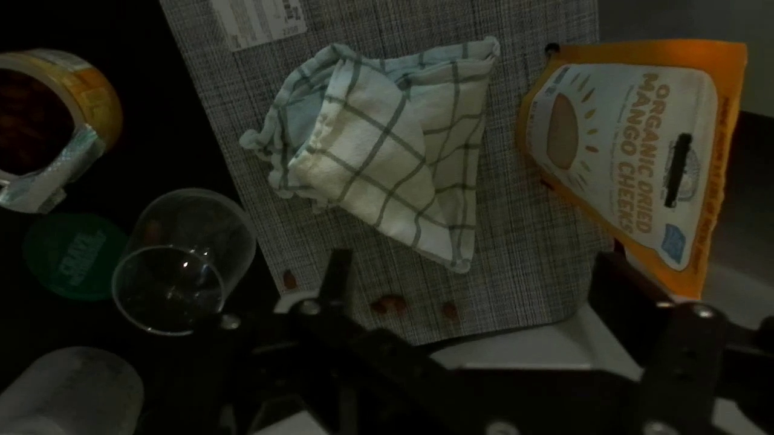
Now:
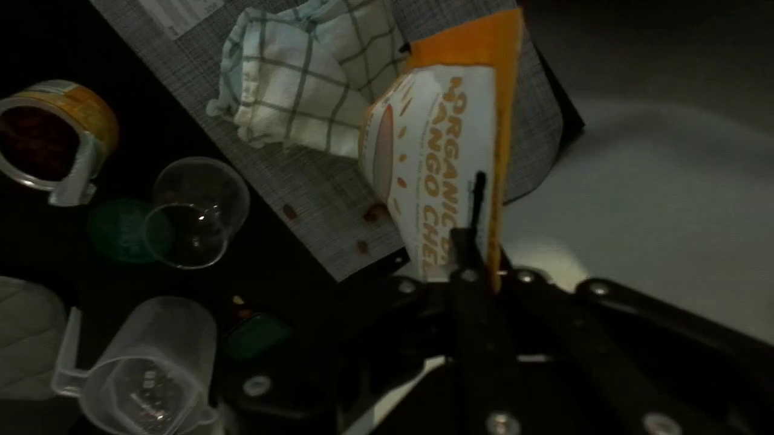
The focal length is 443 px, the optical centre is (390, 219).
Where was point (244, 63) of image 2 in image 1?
[324, 102]
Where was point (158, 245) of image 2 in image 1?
[128, 292]
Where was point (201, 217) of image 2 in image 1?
[185, 264]
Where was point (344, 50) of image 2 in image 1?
[433, 120]
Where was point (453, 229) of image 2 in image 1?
moved
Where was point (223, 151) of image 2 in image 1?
[239, 190]
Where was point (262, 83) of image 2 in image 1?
[334, 131]
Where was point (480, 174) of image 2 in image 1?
moved
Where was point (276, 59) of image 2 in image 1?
[359, 108]
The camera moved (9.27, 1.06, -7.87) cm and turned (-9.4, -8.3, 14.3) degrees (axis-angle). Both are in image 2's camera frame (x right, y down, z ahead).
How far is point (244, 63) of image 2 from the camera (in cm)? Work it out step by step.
In image 1: (324, 102)
Lens distortion: small
Without the rotation = (324, 102) rotated by (9.4, 8.3, -14.3) degrees = (349, 36)
Disparity in x = 349 - 244 = 105 px
Pixels from centre = 349 - 390 = -41 px
Depth = (focal length * move right - pixels from centre * move ahead) / disparity = (443 * 9.27 - (-41) * (-7.87)) / 105 = (4106.61 - 322.67) / 105 = 3783.94 / 105 = 36.0 cm
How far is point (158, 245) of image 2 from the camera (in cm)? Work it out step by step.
In image 1: (128, 292)
Lens distortion: small
Without the rotation = (128, 292) rotated by (9.4, 8.3, -14.3) degrees = (227, 266)
Disparity in x = 227 - 158 = 69 px
Pixels from centre = 227 - 390 = -163 px
Depth = (focal length * move right - pixels from centre * move ahead) / disparity = (443 * 9.27 - (-163) * (-7.87)) / 69 = (4106.61 - 1282.81) / 69 = 2823.8 / 69 = 40.9 cm
